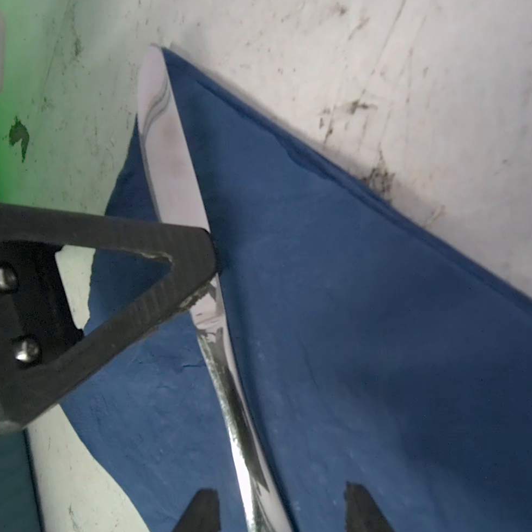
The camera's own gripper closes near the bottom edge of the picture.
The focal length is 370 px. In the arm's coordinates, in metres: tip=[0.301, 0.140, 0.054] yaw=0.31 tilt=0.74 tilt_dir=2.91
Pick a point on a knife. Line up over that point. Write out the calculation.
Knife: at (164, 148)
Where the gripper would land: (337, 449)
Error right in the image ≈ -0.076 m
Error up in the image ≈ 0.100 m
Image right, in the arm's axes = (cos(yaw), sin(yaw)) = (cos(0.31), sin(0.31)) = (0.952, 0.305)
Image up, in the arm's axes = (-sin(yaw), cos(yaw)) = (-0.305, 0.952)
Move = error right × image right + error up × image up = -0.076 × (0.952, 0.305) + 0.100 × (-0.305, 0.952) = (-0.103, 0.072) m
Target = tip + move = (0.301, 0.140) + (-0.103, 0.072) = (0.198, 0.212) m
Length of the move = √((-0.103)² + 0.072²) = 0.126 m
Already lined up (within 0.02 m)? 0.126 ≥ 0.02, so no
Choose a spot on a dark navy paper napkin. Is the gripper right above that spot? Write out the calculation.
Dark navy paper napkin: at (422, 389)
Where the gripper would land: (337, 449)
Error right in the image ≈ 0.026 m
Error up in the image ≈ 0.025 m
Image right, in the arm's axes = (cos(yaw), sin(yaw)) = (cos(0.31), sin(0.31)) = (0.952, 0.305)
Image up, in the arm's axes = (-sin(yaw), cos(yaw)) = (-0.305, 0.952)
Move = error right × image right + error up × image up = 0.026 × (0.952, 0.305) + 0.025 × (-0.305, 0.952) = (0.017, 0.032) m
Target = tip + move = (0.301, 0.140) + (0.017, 0.032) = (0.318, 0.172) m
Length of the move = √(0.017² + 0.032²) = 0.036 m
Lined up (within 0.02 m)? 0.036 ≥ 0.02, so no
